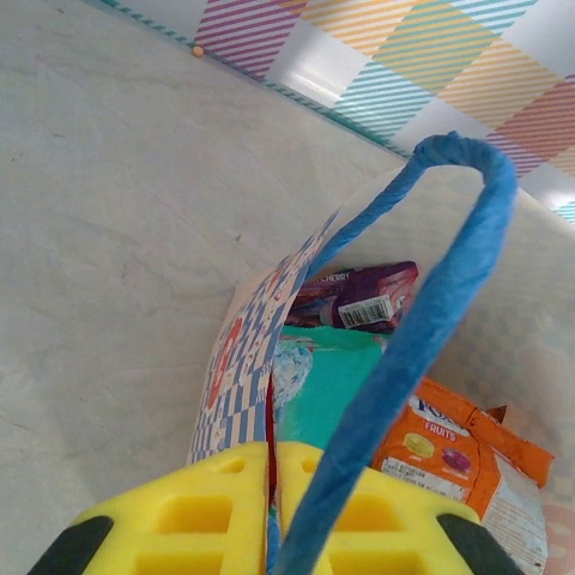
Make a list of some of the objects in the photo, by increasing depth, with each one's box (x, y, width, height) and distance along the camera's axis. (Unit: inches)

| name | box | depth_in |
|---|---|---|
| teal snack package | [272, 327, 116, 122] | 10.3 |
| orange snack package | [373, 379, 180, 196] | 10.7 |
| purple snack package | [286, 261, 132, 72] | 12.8 |

